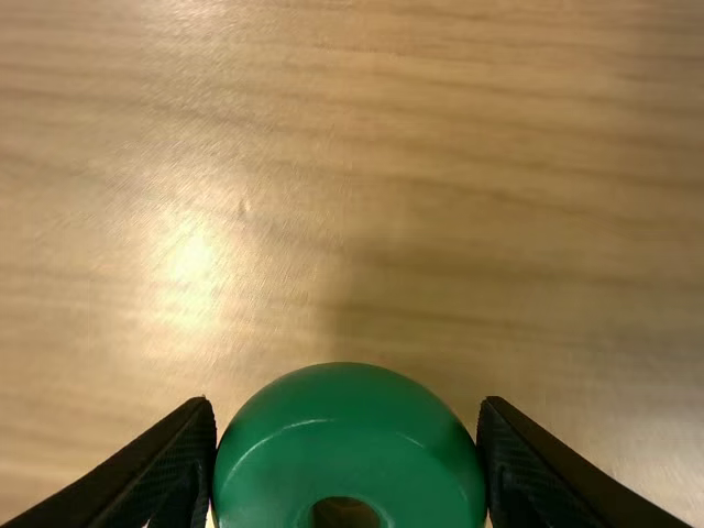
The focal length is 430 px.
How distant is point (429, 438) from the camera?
0.078m

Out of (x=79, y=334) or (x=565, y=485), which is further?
(x=79, y=334)

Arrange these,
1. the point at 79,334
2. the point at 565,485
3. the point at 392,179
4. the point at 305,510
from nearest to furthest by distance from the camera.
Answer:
the point at 565,485, the point at 305,510, the point at 392,179, the point at 79,334

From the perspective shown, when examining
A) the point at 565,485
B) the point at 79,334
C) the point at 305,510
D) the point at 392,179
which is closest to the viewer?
the point at 565,485

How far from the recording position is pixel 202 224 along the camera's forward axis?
12.9cm

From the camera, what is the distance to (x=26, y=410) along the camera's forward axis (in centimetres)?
15.6

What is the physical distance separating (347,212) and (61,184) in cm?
9.0

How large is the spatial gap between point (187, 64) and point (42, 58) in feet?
0.147

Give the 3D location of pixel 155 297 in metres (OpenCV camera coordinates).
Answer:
(-0.061, 0.010, 0.138)

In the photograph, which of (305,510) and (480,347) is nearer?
(305,510)

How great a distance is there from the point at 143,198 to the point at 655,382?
0.533 feet

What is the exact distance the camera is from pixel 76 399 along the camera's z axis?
0.499 ft

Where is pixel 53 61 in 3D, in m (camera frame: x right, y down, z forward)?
(-0.085, -0.060, 0.123)

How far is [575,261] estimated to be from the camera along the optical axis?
118 millimetres

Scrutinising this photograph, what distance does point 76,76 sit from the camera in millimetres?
123

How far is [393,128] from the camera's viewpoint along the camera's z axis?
0.380 feet

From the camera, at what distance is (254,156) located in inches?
4.82

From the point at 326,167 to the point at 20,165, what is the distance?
9.7 centimetres

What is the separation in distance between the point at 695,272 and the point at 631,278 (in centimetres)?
1.6

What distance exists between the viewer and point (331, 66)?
11.4cm

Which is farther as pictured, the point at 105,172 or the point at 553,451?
the point at 105,172

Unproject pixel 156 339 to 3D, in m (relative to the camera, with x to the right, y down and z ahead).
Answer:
(-0.063, 0.024, 0.141)

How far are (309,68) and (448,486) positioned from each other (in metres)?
0.105
